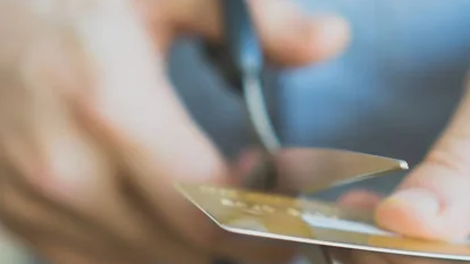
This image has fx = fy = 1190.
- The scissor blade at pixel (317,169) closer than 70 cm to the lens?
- Yes
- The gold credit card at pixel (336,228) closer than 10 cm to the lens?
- No
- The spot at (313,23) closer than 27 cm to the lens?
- No
